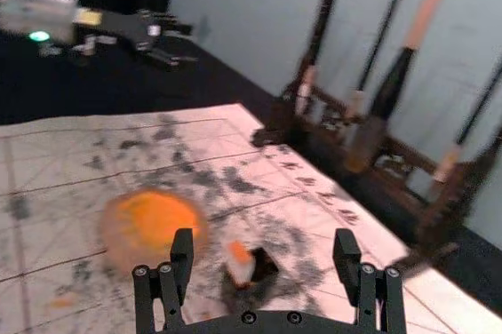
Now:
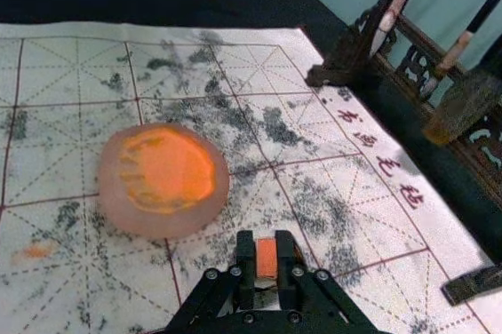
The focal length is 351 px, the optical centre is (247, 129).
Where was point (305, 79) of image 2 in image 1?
[251, 142]
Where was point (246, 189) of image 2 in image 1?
[223, 230]
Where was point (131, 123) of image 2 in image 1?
[117, 193]
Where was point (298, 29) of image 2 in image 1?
[238, 104]
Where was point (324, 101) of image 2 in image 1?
[269, 157]
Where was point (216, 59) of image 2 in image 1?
[176, 135]
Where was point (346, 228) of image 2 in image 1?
[305, 247]
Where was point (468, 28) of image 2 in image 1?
[357, 89]
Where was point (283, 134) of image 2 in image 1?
[241, 185]
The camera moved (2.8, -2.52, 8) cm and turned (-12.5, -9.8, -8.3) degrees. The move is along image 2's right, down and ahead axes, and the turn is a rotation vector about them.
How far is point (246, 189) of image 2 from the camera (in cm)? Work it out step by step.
In image 1: (223, 230)
Lens distortion: small
With the camera's turn undone = (223, 230) rotated by (12.5, 9.8, 8.3) degrees = (275, 151)
Shift in y = 151 − 189 = -38 px
Pixels from centre = 151 − 129 = 22 px
Depth = (focal length × move down − pixels from centre × move ahead) / shift = (351 × (-2.52) − 22 × 8) / (-38) = (-884.52 − 176) / (-38) = -1060.52 / (-38) = 27.9 cm
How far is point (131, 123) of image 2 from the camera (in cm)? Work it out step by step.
In image 1: (117, 193)
Lens distortion: small
With the camera's turn undone = (117, 193) rotated by (12.5, 9.8, 8.3) degrees = (181, 101)
Shift in x = 181 − 131 = 50 px
Pixels from centre = 181 − 247 = -66 px
Depth = (focal length × move right − pixels from centre × move ahead) / shift = (351 × 2.8 − (-66) × 8) / 50 = (982.8 − (-528)) / 50 = 1510.8 / 50 = 30.2 cm
